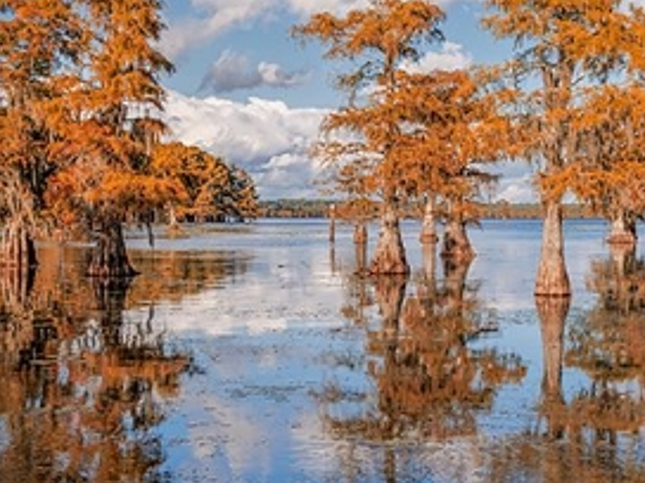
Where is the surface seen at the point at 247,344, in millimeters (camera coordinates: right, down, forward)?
(-1797, 2565, 28168)

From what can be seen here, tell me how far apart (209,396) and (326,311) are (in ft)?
52.4

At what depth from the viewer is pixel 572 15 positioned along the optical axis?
1485 inches

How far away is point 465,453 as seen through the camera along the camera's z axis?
1555 cm

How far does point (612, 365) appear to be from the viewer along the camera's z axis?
2322 centimetres

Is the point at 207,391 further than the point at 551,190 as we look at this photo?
No

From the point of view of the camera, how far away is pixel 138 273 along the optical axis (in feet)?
193

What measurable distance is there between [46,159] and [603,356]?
38153 mm

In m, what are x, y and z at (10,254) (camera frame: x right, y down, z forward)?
(-15.34, 0.53, 57.33)

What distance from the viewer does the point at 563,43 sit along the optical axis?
3726cm

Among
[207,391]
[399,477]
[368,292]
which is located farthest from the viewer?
[368,292]

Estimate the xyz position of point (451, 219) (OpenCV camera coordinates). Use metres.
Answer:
(7.70, -1.33, 63.97)

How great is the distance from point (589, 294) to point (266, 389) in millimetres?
23515

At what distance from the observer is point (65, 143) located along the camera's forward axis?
5100cm

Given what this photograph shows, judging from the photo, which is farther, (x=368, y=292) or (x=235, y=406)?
(x=368, y=292)

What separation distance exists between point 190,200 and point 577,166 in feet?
69.5

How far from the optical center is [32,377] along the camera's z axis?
2327 centimetres

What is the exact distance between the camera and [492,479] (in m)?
14.1

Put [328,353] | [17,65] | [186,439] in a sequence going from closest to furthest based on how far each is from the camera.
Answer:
[186,439]
[328,353]
[17,65]

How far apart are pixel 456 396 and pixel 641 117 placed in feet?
76.3

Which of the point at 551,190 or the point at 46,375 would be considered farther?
the point at 551,190

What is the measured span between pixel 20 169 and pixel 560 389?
41660 millimetres

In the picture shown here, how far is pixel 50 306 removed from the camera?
39.4 m
